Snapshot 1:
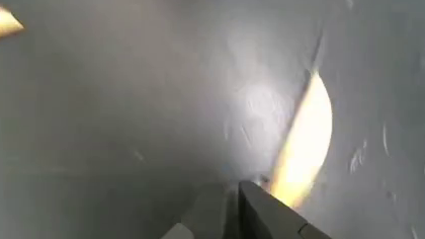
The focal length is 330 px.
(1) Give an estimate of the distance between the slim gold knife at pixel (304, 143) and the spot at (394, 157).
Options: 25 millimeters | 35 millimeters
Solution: 35 millimeters
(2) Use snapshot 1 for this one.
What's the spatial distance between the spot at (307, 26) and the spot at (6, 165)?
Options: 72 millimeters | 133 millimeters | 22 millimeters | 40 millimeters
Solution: 133 millimeters
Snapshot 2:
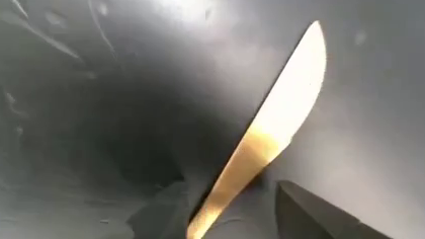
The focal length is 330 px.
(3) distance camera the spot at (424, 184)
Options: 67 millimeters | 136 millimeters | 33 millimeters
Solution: 136 millimeters
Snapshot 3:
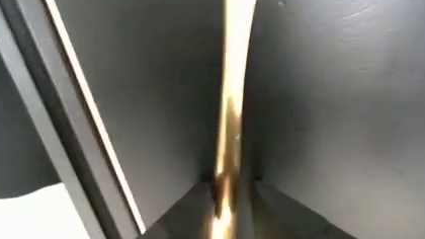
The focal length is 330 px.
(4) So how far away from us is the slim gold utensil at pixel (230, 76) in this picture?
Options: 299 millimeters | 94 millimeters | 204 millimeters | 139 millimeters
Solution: 94 millimeters
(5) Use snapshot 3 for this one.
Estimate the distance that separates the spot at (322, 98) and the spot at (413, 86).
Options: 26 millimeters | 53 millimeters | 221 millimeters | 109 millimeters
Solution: 26 millimeters
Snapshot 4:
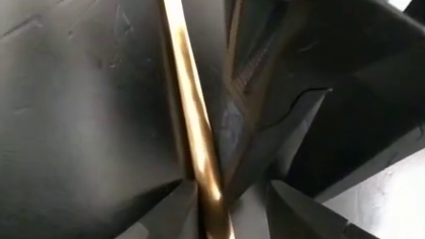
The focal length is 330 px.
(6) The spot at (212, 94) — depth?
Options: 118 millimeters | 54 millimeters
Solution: 118 millimeters
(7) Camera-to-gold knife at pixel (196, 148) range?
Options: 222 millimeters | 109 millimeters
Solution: 109 millimeters
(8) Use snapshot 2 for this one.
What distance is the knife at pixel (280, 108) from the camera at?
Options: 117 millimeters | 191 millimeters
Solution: 117 millimeters
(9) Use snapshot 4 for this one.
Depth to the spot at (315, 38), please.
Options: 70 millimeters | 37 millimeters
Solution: 70 millimeters
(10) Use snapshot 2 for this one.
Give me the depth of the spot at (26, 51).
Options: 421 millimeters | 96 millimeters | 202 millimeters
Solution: 96 millimeters
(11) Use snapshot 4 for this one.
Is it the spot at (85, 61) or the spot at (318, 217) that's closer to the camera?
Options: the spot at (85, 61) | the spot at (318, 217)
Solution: the spot at (318, 217)
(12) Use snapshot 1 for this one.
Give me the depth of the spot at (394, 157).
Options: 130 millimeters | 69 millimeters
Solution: 130 millimeters
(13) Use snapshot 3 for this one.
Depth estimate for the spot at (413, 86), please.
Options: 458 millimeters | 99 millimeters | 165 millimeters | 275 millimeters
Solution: 99 millimeters
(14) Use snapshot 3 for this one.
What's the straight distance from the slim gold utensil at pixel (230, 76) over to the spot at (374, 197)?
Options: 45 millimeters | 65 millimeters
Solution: 65 millimeters
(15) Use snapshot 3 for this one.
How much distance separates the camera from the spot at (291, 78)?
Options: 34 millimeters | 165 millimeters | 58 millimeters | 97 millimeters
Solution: 97 millimeters
